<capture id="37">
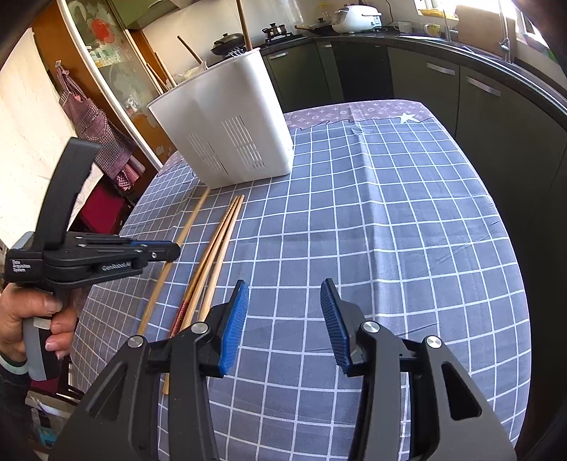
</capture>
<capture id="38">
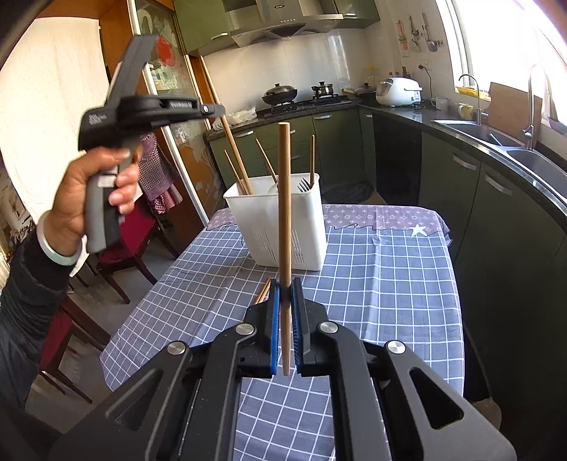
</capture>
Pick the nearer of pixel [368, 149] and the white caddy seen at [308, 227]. The white caddy seen at [308, 227]
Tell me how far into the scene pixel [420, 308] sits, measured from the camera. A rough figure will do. 10 in
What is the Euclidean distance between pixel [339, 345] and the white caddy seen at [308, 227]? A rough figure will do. 10 in
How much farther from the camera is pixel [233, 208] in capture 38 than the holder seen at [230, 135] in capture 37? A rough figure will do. 4 in
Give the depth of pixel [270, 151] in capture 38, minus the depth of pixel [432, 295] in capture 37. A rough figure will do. 63 in
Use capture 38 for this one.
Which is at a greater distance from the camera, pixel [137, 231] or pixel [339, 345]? Pixel [137, 231]
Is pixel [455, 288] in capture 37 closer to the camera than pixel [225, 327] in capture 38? Yes
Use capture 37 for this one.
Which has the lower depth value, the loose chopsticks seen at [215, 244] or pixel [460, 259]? Pixel [460, 259]
